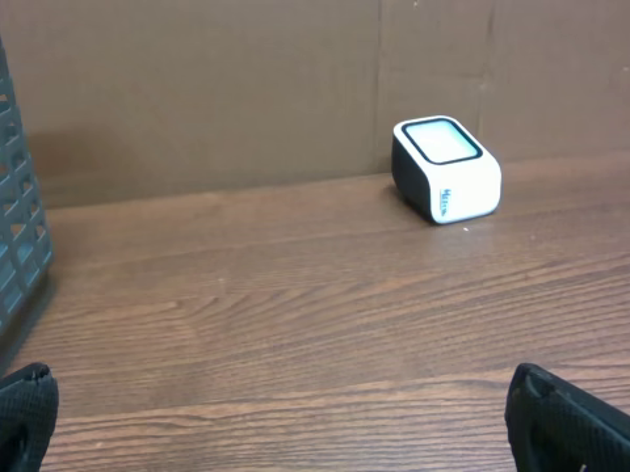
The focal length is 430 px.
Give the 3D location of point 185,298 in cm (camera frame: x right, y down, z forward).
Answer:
(-12.4, 5.9, 39.7)

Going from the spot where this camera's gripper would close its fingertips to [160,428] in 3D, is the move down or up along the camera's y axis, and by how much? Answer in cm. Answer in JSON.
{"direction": "down", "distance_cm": 9.5}

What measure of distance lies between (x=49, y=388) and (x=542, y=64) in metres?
0.665

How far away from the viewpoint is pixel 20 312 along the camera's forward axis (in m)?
0.363

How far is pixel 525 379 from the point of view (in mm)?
87

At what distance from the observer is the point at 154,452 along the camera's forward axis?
0.859ft

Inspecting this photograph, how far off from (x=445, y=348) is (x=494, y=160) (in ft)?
0.822

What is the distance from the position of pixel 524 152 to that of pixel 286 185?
1.139ft

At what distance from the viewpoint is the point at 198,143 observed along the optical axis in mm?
580

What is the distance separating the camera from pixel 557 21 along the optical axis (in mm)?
562

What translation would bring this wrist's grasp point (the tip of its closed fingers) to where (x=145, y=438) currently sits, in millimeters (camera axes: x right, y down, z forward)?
(-102, 100, 175)

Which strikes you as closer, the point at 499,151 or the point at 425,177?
the point at 425,177

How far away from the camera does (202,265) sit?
443mm

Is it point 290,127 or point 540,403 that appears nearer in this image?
point 540,403

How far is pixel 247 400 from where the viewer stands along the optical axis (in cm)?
29.5

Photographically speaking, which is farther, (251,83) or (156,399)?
(251,83)

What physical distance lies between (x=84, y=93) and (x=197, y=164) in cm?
17.1

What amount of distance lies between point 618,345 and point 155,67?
1.814ft

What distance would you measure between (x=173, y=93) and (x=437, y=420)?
48.2 cm

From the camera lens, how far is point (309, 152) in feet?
1.985

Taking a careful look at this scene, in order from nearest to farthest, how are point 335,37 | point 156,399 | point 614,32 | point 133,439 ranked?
point 133,439 → point 156,399 → point 335,37 → point 614,32

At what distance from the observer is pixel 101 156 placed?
22.46 inches

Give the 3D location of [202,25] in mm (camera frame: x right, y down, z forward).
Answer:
(-138, -258, 510)

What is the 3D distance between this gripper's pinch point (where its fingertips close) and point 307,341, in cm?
25.4

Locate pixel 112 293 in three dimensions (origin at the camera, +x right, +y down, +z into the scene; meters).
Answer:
(-0.202, 0.057, 0.407)

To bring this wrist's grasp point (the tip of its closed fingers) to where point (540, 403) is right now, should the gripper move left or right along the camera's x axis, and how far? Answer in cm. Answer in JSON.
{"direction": "right", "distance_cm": 5.0}

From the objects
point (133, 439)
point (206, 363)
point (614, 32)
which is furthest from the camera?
point (614, 32)
